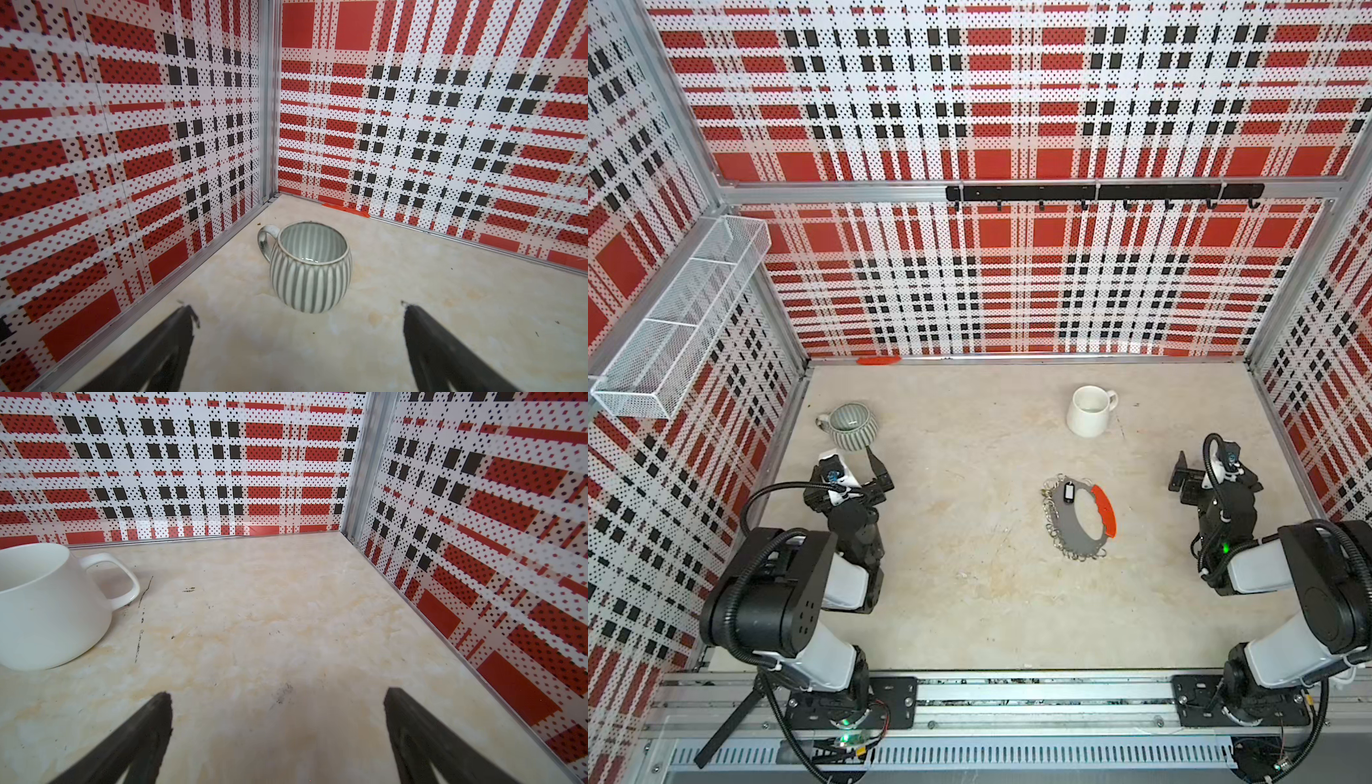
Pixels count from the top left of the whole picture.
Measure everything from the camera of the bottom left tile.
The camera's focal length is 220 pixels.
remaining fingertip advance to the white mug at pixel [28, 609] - 9.2 centimetres
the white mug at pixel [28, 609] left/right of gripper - left
